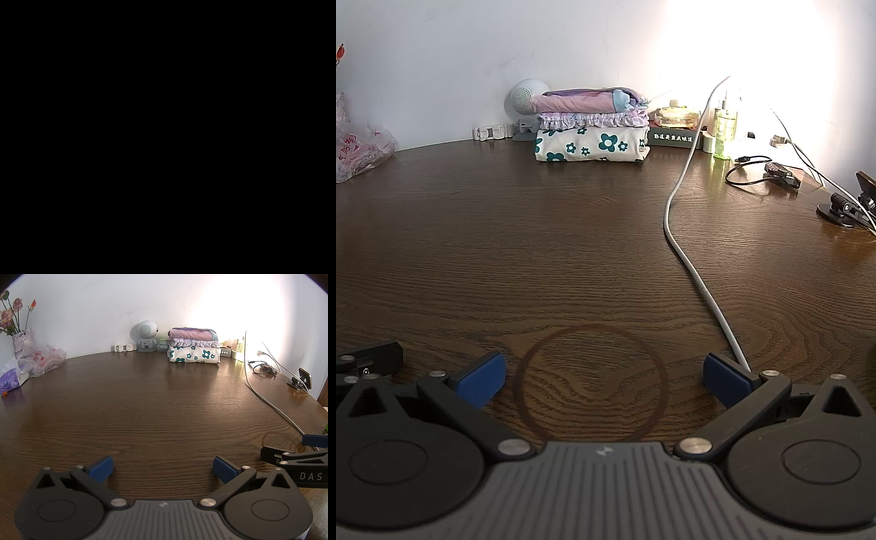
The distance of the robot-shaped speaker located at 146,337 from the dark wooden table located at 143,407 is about forty-four centimetres.
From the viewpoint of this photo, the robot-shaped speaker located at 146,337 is fifty-four centimetres away.
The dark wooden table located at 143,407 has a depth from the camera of twenty-four centimetres.
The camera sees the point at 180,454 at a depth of seventeen centimetres.
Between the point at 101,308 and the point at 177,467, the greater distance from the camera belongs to the point at 101,308.
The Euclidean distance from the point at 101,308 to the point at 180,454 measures sixty-nine centimetres.
